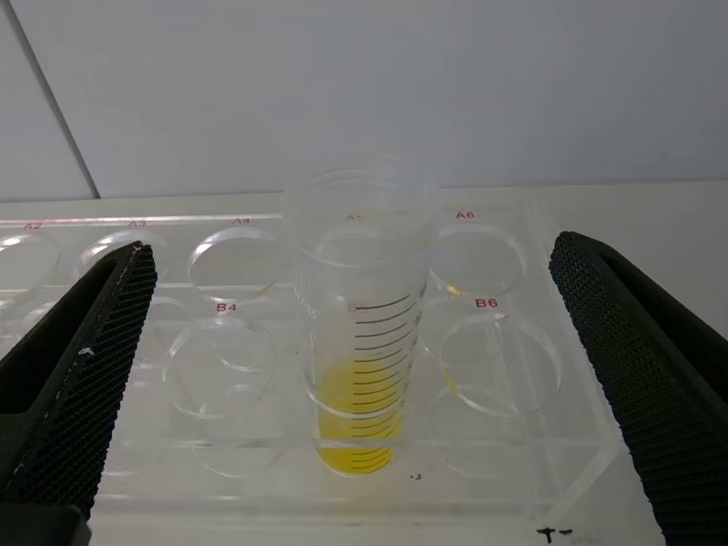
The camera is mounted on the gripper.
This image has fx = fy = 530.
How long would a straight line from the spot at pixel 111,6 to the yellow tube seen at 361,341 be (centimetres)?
Just about 19.2 cm.
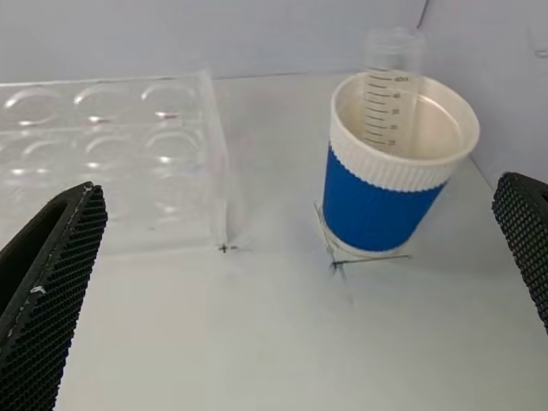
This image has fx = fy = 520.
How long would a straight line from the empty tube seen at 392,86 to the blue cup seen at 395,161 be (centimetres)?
Just about 6.9 cm.
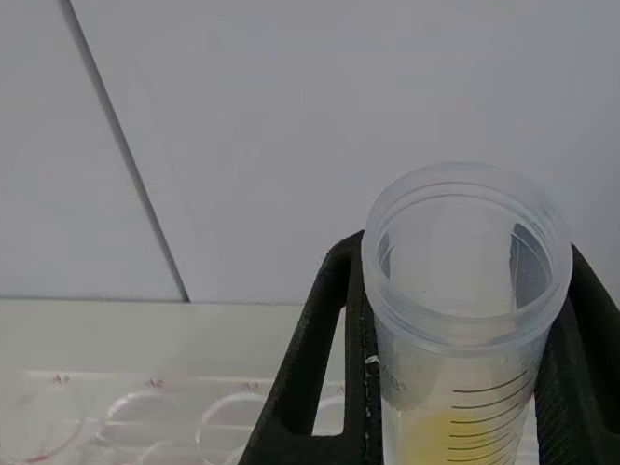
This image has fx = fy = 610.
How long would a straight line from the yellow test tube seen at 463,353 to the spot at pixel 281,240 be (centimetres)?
Just about 23.0 cm.
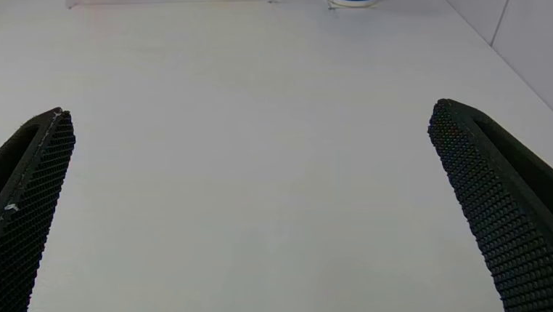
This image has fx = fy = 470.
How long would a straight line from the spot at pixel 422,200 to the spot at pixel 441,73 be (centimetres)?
Just about 16.3 cm.
